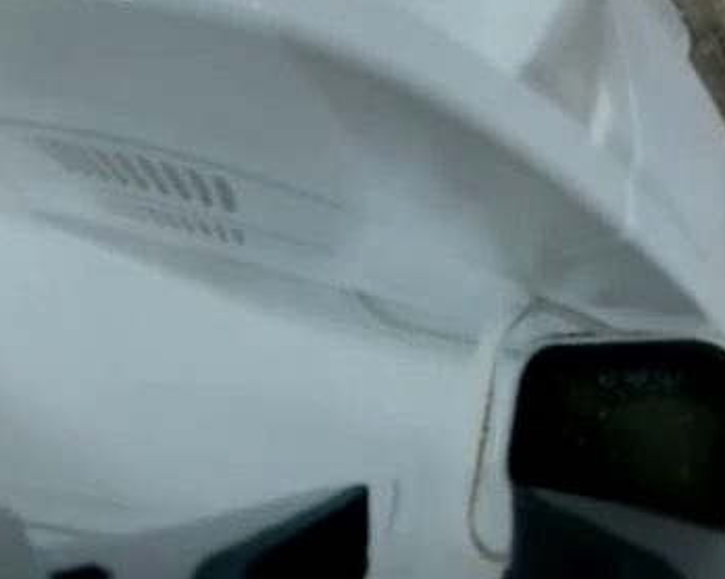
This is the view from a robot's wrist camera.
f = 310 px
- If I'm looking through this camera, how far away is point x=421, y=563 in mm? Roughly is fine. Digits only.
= 289
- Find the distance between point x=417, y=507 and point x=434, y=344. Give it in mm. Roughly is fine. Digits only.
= 193
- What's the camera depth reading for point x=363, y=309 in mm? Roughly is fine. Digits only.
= 336
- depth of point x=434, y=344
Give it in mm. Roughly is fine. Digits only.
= 344
